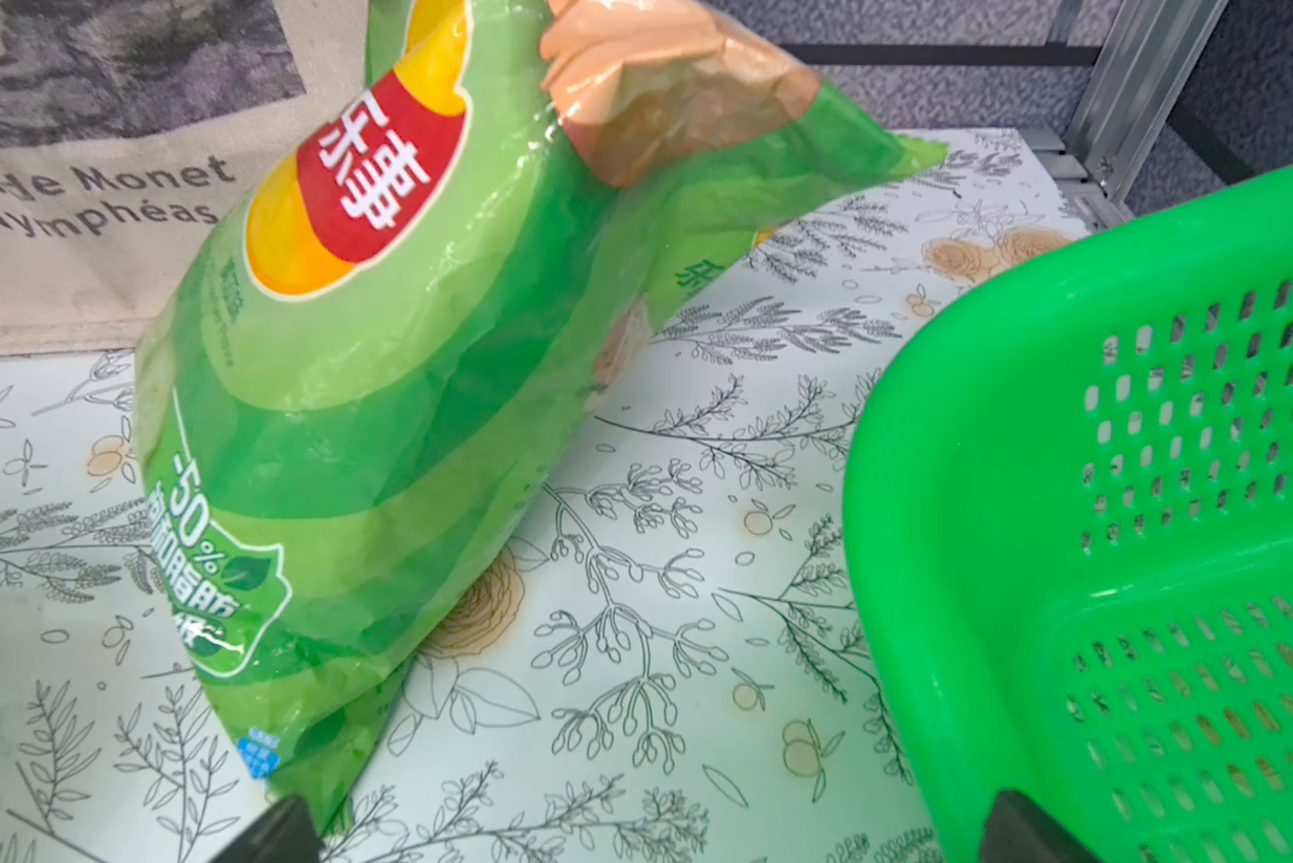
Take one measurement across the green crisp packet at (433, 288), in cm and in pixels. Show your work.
Real span ≈ 15.7 cm
Edges: (165, 583), (694, 2)
Span in the image = √((694 - 165)² + (583 - 2)²) = 786 px
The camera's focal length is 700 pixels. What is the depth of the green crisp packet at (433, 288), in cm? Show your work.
Distance from the camera = focal length × real span / span in the image = 700 × 15.7 / 786 = 14.0 cm
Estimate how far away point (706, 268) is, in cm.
18.1
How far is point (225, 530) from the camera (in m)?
0.15
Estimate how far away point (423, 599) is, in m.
0.17
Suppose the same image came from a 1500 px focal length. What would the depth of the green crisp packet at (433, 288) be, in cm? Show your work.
Distance from the camera = focal length × real span / span in the image = 1500 × 15.7 / 786 = 30.0 cm
